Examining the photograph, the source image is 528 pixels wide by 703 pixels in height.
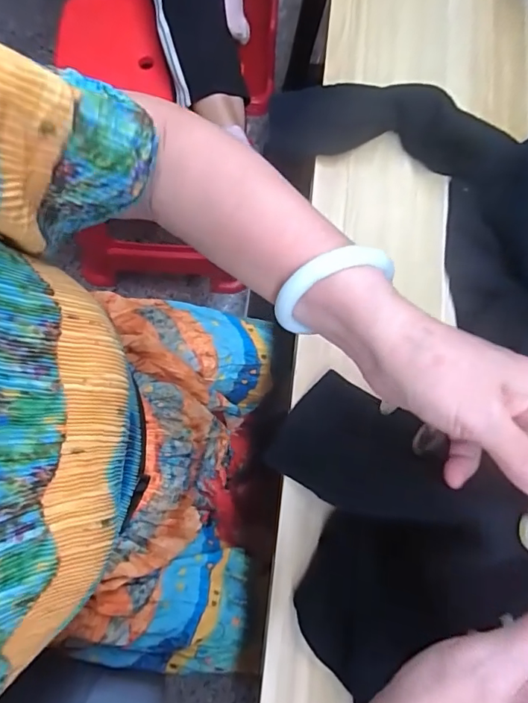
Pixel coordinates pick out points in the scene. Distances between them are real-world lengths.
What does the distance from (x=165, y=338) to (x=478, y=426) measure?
0.420 m

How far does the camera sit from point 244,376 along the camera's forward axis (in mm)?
649

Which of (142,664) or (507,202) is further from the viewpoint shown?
(142,664)

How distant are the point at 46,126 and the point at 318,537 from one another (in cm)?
37.2

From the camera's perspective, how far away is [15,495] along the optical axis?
0.740ft

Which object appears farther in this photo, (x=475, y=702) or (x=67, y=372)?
(x=67, y=372)

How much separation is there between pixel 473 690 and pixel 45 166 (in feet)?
0.960

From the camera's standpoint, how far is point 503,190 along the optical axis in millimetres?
483

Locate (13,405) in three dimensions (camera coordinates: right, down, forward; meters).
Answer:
(-0.121, 0.025, 0.218)

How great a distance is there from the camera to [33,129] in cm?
19.6

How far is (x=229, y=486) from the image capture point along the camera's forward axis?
811 millimetres

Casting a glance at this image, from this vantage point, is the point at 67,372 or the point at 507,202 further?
the point at 507,202

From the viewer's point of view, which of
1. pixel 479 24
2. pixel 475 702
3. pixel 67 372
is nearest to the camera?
pixel 475 702

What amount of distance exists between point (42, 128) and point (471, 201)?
1.397 feet

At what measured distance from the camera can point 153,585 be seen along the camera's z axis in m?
0.502

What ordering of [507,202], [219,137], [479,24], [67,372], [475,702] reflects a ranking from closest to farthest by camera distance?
[475,702] → [67,372] → [219,137] → [507,202] → [479,24]

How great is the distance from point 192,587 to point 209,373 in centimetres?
24.7

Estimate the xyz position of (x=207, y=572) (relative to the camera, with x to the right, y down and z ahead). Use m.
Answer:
(-0.071, 0.261, 0.568)

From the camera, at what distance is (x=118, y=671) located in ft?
1.866

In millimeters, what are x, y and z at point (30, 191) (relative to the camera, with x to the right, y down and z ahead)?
(-115, -78, 222)

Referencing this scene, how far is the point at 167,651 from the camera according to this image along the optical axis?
0.544 metres

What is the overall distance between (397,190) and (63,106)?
0.397 m

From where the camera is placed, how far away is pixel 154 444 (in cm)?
46.1
